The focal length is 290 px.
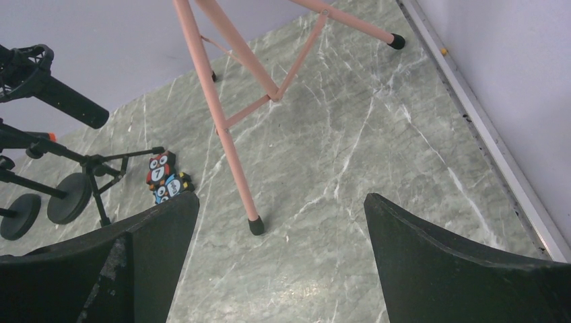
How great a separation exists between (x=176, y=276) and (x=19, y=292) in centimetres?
7.3

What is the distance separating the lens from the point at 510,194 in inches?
12.39

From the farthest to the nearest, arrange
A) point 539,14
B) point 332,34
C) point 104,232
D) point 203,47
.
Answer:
point 332,34, point 203,47, point 539,14, point 104,232

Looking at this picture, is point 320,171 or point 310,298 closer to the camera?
point 310,298

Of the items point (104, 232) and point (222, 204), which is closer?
point (104, 232)

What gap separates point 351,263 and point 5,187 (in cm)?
94.6

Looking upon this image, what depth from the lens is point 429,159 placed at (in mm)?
364

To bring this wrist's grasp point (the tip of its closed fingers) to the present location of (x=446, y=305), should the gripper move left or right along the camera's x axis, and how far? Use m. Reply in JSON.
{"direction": "right", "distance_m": 0.044}

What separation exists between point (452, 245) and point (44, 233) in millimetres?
800

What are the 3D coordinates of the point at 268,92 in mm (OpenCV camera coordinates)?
(-34, -102, 438)

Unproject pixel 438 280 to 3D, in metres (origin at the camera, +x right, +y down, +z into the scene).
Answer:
(0.038, 0.031, 0.075)

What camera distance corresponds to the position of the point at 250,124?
510mm

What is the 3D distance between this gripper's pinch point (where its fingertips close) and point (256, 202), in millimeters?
297

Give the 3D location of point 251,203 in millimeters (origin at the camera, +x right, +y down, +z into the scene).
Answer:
(-52, 57, 387)

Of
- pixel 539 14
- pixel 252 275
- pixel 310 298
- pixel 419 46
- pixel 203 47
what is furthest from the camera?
pixel 419 46

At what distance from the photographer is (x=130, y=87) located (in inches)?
26.63

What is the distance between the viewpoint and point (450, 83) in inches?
15.63

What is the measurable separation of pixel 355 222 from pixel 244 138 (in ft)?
0.785

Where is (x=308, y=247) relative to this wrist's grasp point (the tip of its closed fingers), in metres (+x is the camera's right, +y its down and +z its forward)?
(0.028, 0.094, 0.230)

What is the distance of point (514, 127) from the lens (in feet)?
1.089

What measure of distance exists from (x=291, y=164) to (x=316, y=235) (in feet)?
0.375

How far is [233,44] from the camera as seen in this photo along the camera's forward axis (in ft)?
1.171

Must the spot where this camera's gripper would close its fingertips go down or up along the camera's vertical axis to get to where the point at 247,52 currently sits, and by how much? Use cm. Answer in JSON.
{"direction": "up", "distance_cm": 15.7}

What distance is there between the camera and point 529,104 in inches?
11.39

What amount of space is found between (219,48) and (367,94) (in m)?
0.344

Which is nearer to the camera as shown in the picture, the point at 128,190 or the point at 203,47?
the point at 203,47

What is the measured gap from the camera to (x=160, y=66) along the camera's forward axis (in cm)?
64.2
